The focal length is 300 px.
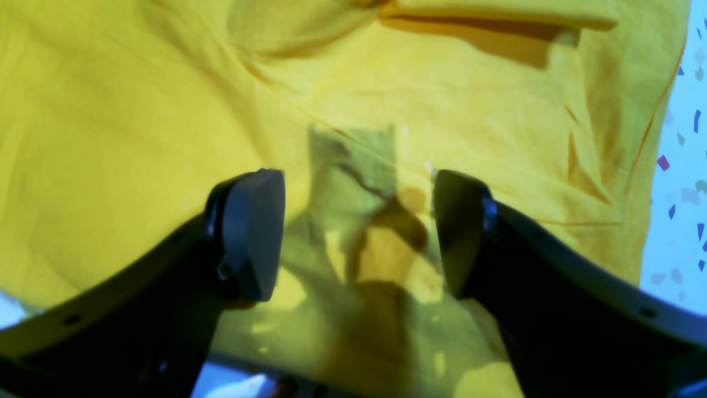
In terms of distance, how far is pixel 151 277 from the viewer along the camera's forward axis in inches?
2.44

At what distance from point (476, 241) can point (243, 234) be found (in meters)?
0.062

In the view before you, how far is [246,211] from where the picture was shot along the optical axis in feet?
0.264

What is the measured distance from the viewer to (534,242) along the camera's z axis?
69mm

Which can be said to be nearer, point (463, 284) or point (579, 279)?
point (579, 279)

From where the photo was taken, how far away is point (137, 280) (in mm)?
61

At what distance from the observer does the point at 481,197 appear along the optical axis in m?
0.080

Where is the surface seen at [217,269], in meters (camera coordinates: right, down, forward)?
(-0.035, 0.018, 0.078)

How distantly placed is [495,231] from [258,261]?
2.58 inches

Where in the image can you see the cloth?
(137, 110)

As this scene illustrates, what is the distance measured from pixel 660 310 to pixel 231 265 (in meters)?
0.089

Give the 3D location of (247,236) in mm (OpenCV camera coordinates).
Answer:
(-28, 10, 80)

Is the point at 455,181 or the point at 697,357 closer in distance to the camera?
the point at 697,357

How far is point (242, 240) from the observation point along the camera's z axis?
0.079m

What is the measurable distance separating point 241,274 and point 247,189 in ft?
0.076

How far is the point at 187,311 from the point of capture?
0.072 metres

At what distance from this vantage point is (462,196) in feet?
0.295
